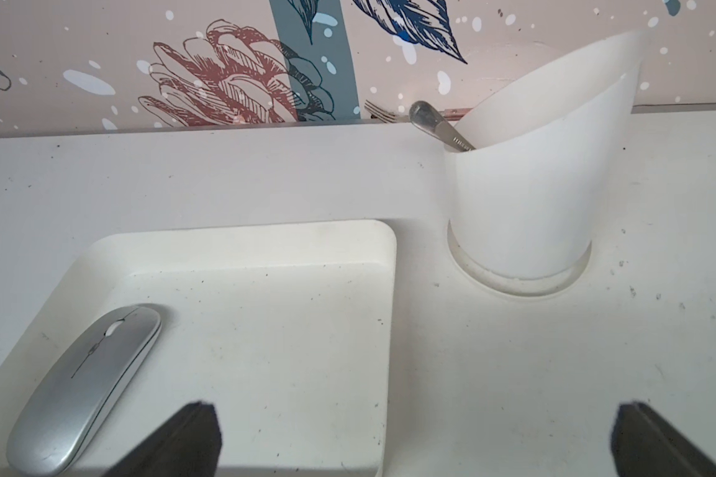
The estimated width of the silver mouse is 2 inches.
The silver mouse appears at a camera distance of 11 inches.
